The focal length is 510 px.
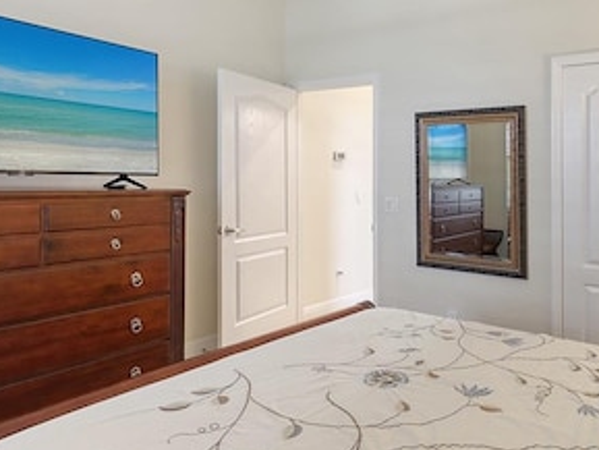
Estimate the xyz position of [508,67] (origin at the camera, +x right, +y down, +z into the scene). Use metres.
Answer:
(1.34, -1.01, 2.98)

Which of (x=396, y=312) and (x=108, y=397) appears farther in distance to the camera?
(x=396, y=312)

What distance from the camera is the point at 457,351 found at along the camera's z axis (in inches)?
69.4

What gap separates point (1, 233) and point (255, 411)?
1.58m

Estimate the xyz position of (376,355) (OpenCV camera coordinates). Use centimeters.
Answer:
(29, 46, 178)

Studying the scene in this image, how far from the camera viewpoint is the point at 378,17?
3.64m

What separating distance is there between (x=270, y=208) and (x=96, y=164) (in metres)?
1.27

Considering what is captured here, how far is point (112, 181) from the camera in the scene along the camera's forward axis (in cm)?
324

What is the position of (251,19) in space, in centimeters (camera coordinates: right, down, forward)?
(-32, -162, 411)

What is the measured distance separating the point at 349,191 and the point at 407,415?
412 centimetres

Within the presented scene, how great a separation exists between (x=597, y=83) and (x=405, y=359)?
6.72ft

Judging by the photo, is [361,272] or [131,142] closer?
[131,142]

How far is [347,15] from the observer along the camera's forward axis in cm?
384

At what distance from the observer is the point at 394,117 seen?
3.61 meters

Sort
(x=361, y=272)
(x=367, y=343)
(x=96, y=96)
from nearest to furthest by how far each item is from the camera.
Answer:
(x=367, y=343), (x=96, y=96), (x=361, y=272)

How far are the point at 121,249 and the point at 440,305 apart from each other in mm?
2009

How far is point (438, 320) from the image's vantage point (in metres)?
2.17

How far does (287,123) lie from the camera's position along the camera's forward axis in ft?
13.5

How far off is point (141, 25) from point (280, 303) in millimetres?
2161

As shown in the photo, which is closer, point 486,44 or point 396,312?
point 396,312

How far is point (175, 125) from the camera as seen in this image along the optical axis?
3738 millimetres

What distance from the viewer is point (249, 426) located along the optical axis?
1.34 meters

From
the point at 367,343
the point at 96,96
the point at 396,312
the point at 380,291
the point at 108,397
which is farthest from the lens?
the point at 380,291
